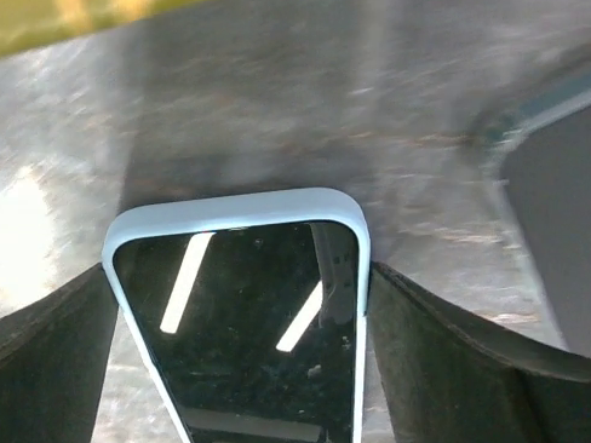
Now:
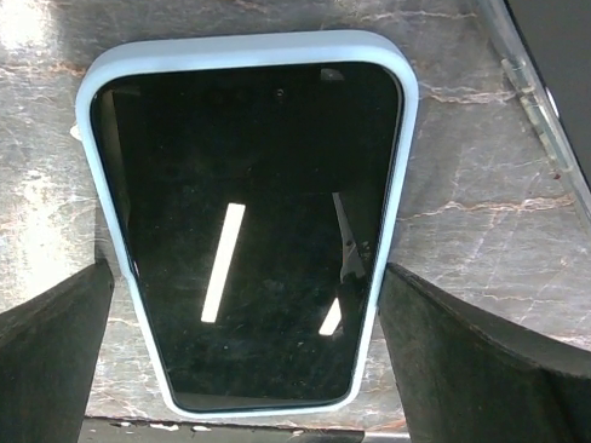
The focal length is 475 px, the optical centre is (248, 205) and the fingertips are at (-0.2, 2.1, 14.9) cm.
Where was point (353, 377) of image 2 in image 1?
[352, 435]
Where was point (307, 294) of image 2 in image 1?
[301, 375]
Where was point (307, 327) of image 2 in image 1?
[304, 399]
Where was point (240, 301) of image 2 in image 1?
[245, 382]
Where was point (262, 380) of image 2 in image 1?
[269, 437]
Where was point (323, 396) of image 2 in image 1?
out of view
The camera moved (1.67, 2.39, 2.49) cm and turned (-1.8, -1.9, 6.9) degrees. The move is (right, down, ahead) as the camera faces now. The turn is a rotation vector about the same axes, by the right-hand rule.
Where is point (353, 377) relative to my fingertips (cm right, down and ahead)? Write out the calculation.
In image 1: (352, 435)
Lens distortion: too large to triangulate
Estimated depth: about 17.7 cm
Right of the camera = (x - centre x) * depth / focal length = (353 - 248) * 17.7 / 475 = 3.9 cm
Down from the camera = (y - centre y) * depth / focal length = (377 - 205) * 17.7 / 475 = 6.4 cm
Offset = (right, down, depth) - fingertips = (3.9, 6.4, 17.7) - (-0.2, 2.1, 14.9) = (4.1, 4.3, 2.8) cm
Is that point where the fingertips would close? no
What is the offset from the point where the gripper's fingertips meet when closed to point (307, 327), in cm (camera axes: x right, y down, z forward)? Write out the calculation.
In image 1: (304, 399)
Lens distortion: small
With the camera's turn undone = (304, 399) rotated by (1.8, 1.9, -6.9) degrees = (341, 374)
Shift in y = 374 - 327 = 47 px
Pixels from centre = 374 - 205 = 169 px
Depth = (focal length * move down - pixels from centre * move ahead) / shift = (475 * 2.39 - 169 * 2.49) / 47 = (1135.25 - 420.81) / 47 = 714.44 / 47 = 15.2 cm
Right of the camera = (x - centre x) * depth / focal length = (307 - 248) * 15.2 / 475 = 1.9 cm
Down from the camera = (y - centre y) * depth / focal length = (327 - 205) * 15.2 / 475 = 3.9 cm
Offset = (right, down, depth) - fingertips = (1.9, 3.9, 15.2) - (-0.2, 2.1, 14.9) = (2.1, 1.8, 0.3) cm
Is that point where the fingertips would close? maybe
